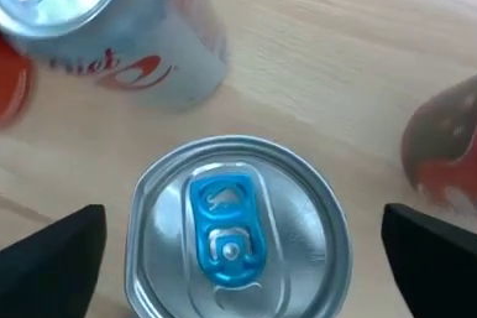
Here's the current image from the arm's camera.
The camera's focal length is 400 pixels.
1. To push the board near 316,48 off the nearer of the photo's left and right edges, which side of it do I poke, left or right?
Left
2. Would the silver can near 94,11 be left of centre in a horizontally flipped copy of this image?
No
